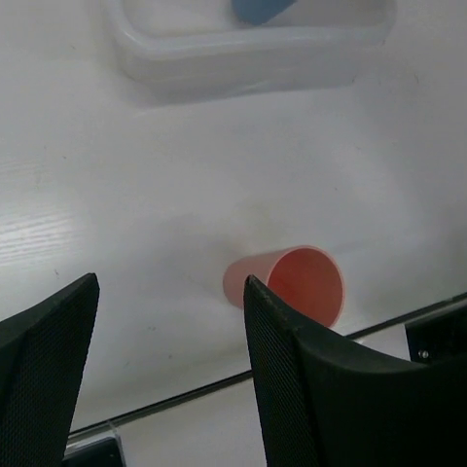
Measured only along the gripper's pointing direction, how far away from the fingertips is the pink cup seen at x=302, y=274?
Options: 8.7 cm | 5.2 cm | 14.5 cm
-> 14.5 cm
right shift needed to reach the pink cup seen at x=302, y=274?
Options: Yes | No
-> Yes
